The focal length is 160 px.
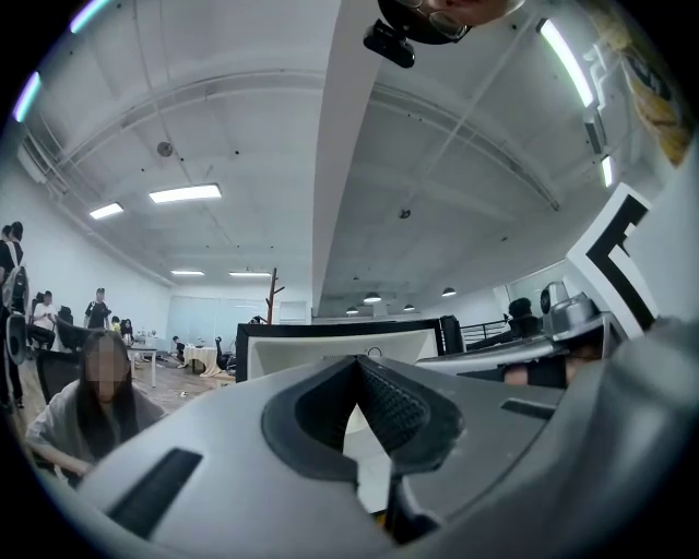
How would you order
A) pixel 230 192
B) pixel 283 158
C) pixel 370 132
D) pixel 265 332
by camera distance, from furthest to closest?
pixel 230 192, pixel 283 158, pixel 370 132, pixel 265 332

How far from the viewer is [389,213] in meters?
2.971

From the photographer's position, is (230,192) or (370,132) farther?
(230,192)

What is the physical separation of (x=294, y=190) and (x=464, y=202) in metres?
3.113

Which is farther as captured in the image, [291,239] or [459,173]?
[291,239]

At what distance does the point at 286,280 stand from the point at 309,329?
525.4cm

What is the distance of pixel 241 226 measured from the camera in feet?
10.382

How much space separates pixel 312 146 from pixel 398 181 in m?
1.361

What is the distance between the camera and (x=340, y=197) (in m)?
1.098

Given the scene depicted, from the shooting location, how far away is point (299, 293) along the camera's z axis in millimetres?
5129

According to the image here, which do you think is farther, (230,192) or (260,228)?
(260,228)

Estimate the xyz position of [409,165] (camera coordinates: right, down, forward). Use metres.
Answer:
(0.837, -1.624, 2.037)

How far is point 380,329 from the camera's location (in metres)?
0.301

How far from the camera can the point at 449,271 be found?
5254 millimetres

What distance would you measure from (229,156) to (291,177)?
3.145 feet

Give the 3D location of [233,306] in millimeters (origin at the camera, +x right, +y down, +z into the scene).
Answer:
(-3576, 872, 4351)

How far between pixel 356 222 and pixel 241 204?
2.226 meters

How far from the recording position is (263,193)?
245.6cm

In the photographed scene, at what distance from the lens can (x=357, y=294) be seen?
6165 millimetres

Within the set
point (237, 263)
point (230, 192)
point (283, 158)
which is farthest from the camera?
point (237, 263)

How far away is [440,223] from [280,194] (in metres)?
3.206

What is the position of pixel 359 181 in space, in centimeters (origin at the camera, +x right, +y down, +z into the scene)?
(13.7, -147.9, 232.4)

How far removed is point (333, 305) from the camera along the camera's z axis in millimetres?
6249
